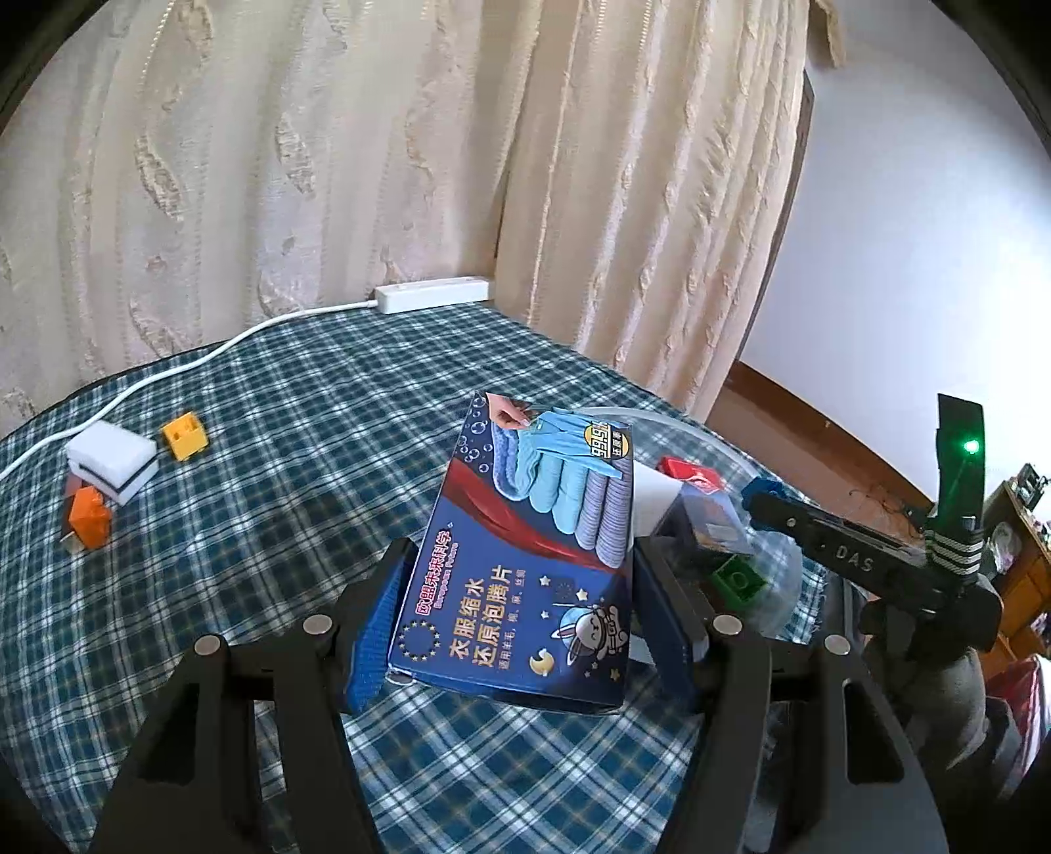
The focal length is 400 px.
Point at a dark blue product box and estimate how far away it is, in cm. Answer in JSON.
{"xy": [516, 609], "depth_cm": 9.1}
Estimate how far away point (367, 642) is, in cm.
7.1
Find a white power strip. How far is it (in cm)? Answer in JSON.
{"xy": [468, 289], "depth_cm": 57.1}
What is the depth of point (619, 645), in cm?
8.7
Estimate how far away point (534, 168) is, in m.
0.46
